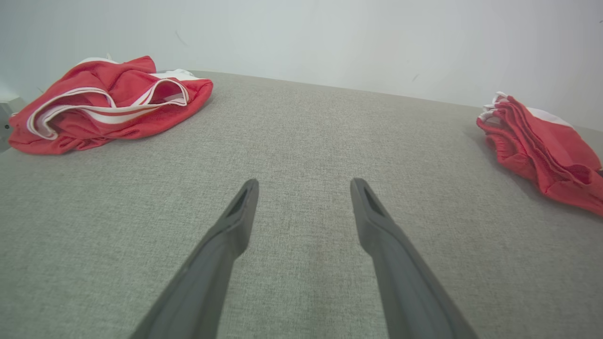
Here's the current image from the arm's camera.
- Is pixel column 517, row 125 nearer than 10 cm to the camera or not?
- no
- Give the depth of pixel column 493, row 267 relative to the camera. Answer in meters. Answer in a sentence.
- Looking through the camera, pixel column 493, row 267 is about 0.170 m away.
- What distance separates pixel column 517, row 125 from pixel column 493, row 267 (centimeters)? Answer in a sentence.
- The Euclidean distance from pixel column 517, row 125 to pixel column 493, row 267 measures 17.9 cm.
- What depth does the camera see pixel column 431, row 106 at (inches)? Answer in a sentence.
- The distance between the lens and pixel column 431, row 106 is 15.0 in.
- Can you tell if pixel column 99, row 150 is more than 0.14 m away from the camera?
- yes
